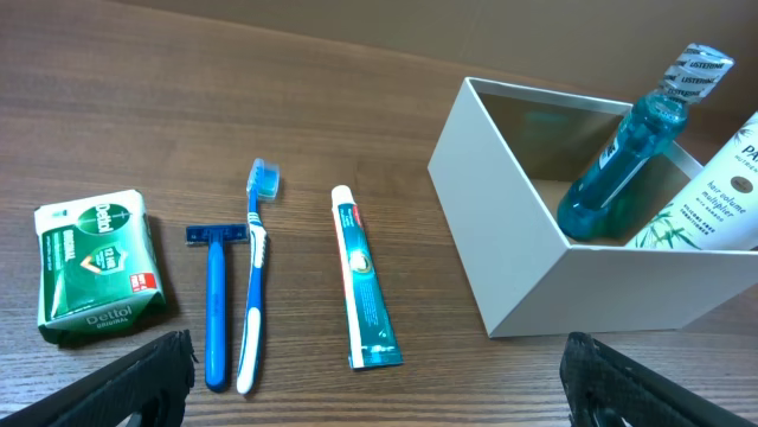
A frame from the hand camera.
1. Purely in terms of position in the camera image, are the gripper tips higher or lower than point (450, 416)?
Higher.
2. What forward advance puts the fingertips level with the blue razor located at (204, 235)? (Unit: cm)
~16.3 cm.
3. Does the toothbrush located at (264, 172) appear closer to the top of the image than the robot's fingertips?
Yes.
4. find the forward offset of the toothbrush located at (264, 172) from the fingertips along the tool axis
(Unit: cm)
~23.4 cm.
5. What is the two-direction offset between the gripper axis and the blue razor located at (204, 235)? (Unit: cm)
Left: 12.2 cm, down: 5.9 cm.
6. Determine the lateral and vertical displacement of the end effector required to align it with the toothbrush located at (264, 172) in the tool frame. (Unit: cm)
Left: 9.7 cm, down: 3.8 cm.
